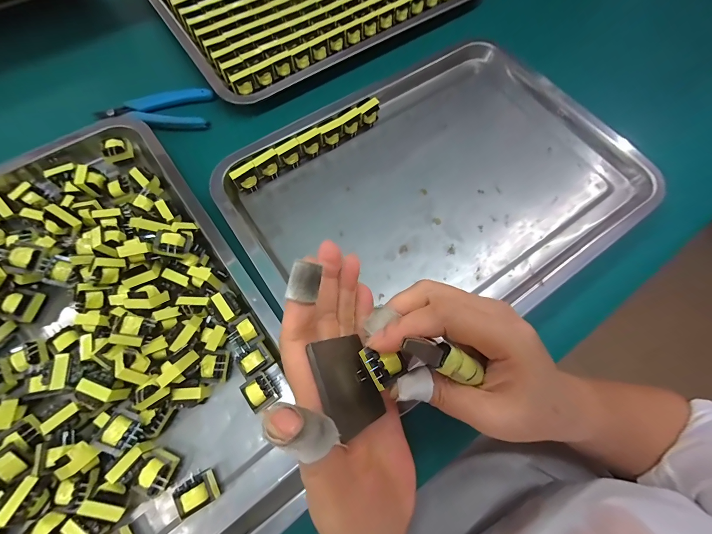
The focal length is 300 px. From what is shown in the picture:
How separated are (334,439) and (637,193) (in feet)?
1.204

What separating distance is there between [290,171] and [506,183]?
0.733 feet

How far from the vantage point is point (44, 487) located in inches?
7.63

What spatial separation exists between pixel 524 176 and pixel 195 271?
13.00 inches

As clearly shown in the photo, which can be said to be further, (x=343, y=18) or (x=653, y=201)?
(x=343, y=18)

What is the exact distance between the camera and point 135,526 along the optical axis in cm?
20.8

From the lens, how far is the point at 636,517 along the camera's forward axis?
17.3 centimetres

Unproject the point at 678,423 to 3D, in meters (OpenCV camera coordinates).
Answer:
(0.259, 0.126, 0.241)

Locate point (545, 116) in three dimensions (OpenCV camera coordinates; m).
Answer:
(0.213, -0.169, 0.337)

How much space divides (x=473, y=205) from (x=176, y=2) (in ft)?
1.371

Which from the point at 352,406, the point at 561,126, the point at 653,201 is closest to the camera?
the point at 352,406

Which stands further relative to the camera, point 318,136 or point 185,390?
point 318,136

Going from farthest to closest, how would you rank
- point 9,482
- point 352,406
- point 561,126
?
1. point 561,126
2. point 9,482
3. point 352,406

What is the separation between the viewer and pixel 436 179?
1.011ft

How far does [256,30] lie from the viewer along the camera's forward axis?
1.151 feet

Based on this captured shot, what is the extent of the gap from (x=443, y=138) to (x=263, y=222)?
214 mm

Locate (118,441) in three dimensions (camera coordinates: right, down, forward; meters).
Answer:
(-0.152, 0.111, 0.192)

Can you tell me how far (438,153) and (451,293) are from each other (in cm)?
20.5

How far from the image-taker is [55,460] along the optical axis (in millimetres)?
200

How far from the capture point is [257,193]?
0.299 meters

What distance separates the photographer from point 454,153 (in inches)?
12.68

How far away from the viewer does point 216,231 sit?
0.860 feet

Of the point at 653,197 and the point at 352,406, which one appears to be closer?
the point at 352,406
